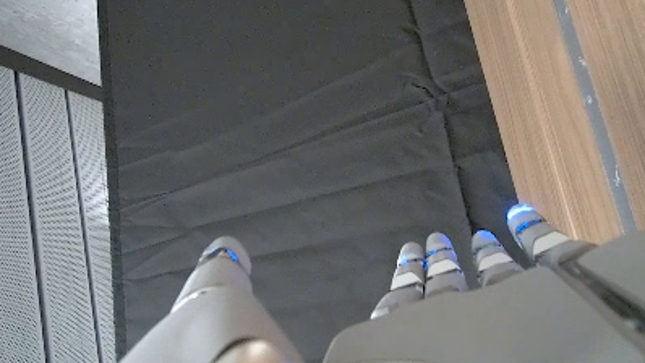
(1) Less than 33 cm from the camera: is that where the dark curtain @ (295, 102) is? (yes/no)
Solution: No
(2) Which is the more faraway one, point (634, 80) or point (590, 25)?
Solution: Point (590, 25)
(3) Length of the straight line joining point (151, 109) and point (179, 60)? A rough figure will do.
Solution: 12 cm
